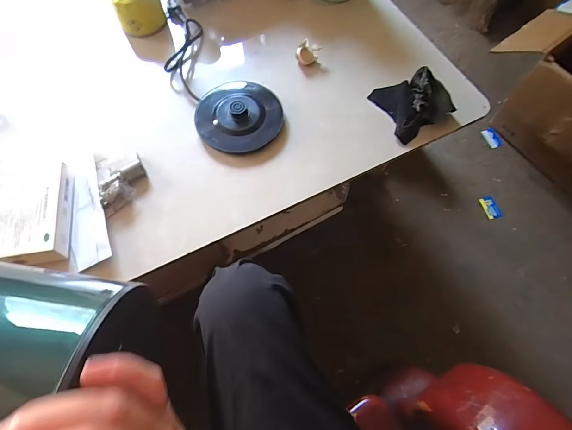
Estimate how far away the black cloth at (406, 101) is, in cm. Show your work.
Endpoints: (394, 134), (450, 96)
Real span ≈ 11.1 cm
Span in pixels = √((450 - 394)² + (134 - 96)²) = 68 px
Focal length ≈ 350 px
Depth = focal length × real span / span in pixels = 350 × 11.1 / 68 = 57.1 cm
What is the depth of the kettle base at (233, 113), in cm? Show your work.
Endpoints: (194, 117), (283, 117)
Real span ≈ 14.7 cm
Span in pixels = 283 - 194 = 89 px
Depth = focal length × real span / span in pixels = 350 × 14.7 / 89 = 57.8 cm
